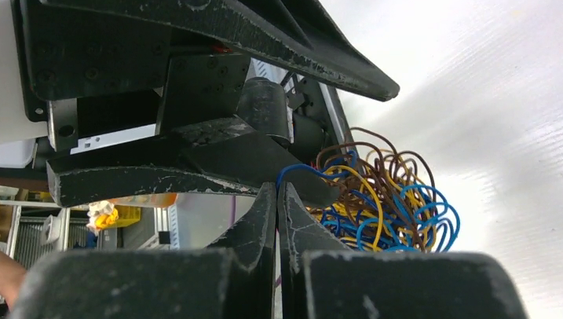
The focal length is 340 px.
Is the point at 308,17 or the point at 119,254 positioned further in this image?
the point at 308,17

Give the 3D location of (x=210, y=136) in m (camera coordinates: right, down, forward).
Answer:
(-0.036, -0.012, 0.172)

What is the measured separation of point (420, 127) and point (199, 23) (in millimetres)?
306

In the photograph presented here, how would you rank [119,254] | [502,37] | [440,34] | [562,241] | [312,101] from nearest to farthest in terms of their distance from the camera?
[119,254]
[562,241]
[502,37]
[440,34]
[312,101]

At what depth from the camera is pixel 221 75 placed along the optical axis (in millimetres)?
171

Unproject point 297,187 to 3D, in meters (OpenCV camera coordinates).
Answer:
(0.008, 0.013, 0.161)

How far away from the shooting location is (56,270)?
0.108 feet

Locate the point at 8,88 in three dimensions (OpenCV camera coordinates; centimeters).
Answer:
(-9.7, -2.5, 11.9)

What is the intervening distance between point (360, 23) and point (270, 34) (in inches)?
14.66

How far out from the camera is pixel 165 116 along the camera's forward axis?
162 millimetres

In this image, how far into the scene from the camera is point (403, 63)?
0.386m

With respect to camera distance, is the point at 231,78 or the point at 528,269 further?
the point at 528,269

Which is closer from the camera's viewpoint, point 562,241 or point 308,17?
point 308,17

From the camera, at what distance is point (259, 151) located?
175 mm

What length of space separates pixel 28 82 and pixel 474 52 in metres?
0.357

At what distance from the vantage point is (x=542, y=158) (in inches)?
10.84

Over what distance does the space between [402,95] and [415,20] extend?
3.49 inches

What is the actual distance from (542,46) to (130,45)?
327 millimetres

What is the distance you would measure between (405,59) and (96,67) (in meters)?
0.345

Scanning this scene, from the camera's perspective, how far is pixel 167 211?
0.797 m

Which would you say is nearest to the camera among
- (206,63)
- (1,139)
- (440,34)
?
(1,139)

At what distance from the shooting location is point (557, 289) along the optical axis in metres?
0.258

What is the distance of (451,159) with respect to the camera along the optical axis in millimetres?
331
